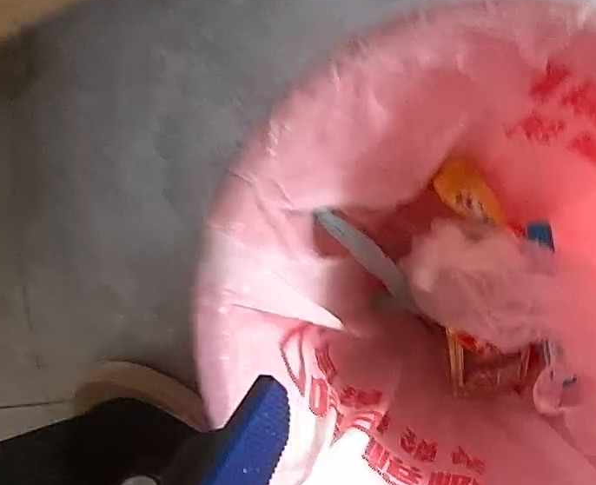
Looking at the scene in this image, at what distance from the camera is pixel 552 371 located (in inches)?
11.48

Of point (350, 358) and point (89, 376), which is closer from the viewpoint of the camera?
point (350, 358)

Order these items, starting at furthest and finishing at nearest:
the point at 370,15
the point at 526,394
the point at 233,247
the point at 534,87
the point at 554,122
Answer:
the point at 370,15 > the point at 526,394 > the point at 554,122 > the point at 534,87 > the point at 233,247

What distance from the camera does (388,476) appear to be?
25.7 centimetres

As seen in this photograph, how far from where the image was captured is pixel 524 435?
314 mm

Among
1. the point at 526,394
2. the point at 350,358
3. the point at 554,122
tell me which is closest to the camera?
the point at 554,122

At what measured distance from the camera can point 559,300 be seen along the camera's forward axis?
0.927 ft

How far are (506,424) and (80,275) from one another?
41.9 cm

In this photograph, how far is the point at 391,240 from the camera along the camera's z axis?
360mm

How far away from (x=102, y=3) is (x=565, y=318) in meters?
0.55

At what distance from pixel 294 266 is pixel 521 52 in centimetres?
13.8

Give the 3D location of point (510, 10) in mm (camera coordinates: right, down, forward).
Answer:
(77, -90, 180)

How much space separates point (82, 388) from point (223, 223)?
0.38 metres

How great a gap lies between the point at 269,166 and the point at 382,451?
0.563ft

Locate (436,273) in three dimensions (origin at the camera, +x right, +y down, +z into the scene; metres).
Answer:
(0.089, 0.020, 0.335)

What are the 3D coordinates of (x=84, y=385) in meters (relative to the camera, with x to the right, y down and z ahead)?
(-0.214, 0.132, 0.480)

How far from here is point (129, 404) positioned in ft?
1.19

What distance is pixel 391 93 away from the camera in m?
0.22

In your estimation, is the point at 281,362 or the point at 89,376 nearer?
the point at 281,362

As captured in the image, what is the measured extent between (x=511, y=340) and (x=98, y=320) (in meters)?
0.39

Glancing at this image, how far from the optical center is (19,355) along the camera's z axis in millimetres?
533

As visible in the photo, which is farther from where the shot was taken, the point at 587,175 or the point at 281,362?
the point at 587,175

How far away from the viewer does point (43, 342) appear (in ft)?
1.72
